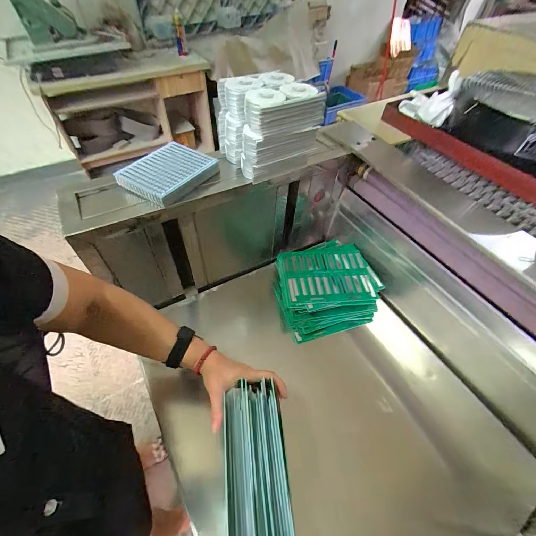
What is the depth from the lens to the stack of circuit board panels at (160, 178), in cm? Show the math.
Edge pixels: (113, 176), (218, 163)
Physical size across the view: about 20.0 cm
Size in pixels = sqrt((218 - 113)^2 + (176 - 163)^2) = 106 px
Focal length: about 270 px
Distance = focal length * physical size / size in pixels = 270 * 20.0 / 106 = 50.9 cm
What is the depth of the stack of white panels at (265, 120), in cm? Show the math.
Edge pixels: (267, 71), (267, 179)
Physical size across the view: about 21.0 cm
Size in pixels = 179 - 71 = 108 px
Distance = focal length * physical size / size in pixels = 270 * 21.0 / 108 = 52.5 cm
